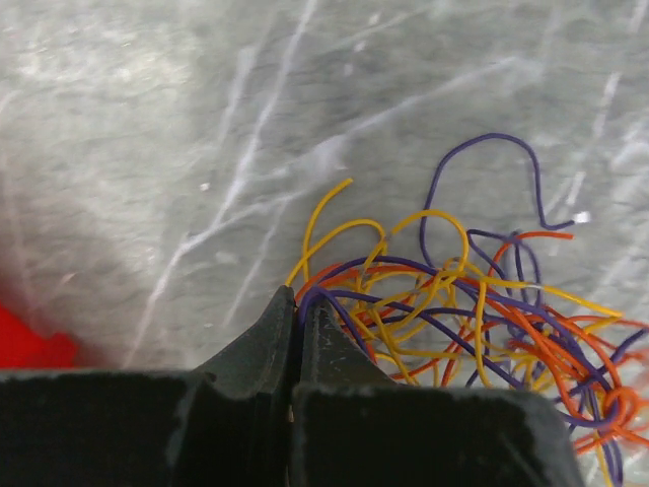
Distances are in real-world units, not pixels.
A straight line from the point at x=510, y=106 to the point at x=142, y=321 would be 170 millimetres long.
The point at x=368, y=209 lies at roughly 177 millimetres from the camera.
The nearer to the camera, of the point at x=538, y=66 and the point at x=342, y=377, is the point at x=342, y=377.
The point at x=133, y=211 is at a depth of 161 millimetres.
